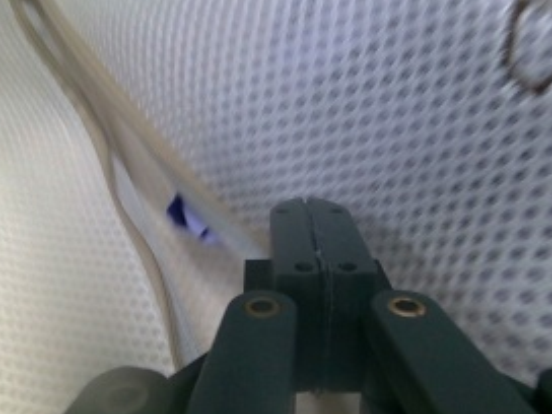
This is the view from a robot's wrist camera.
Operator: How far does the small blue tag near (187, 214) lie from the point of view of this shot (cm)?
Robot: 14.4 cm
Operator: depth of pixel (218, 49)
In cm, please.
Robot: 15.4 cm
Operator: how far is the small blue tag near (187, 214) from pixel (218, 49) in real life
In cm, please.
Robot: 5.9 cm
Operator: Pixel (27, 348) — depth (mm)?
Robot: 134 mm
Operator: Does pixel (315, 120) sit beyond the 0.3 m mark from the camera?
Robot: no
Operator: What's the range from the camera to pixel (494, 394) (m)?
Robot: 0.054 m
